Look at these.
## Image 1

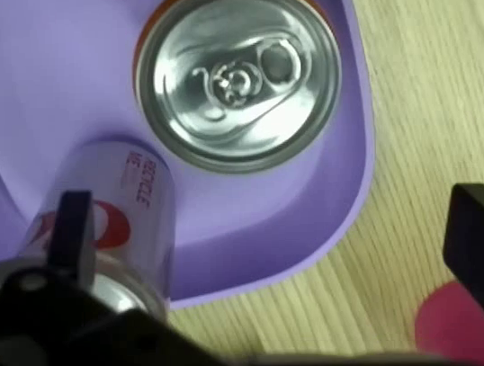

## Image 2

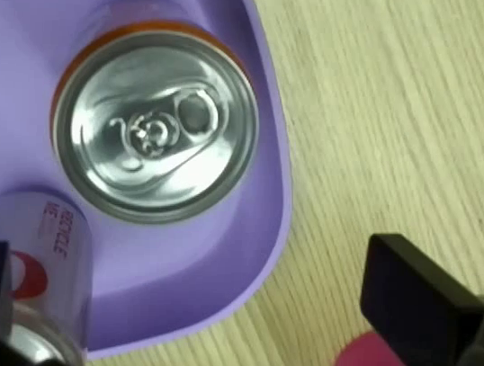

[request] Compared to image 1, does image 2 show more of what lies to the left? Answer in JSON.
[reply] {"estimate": "no"}
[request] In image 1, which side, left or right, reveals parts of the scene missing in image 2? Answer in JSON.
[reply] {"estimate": "left"}
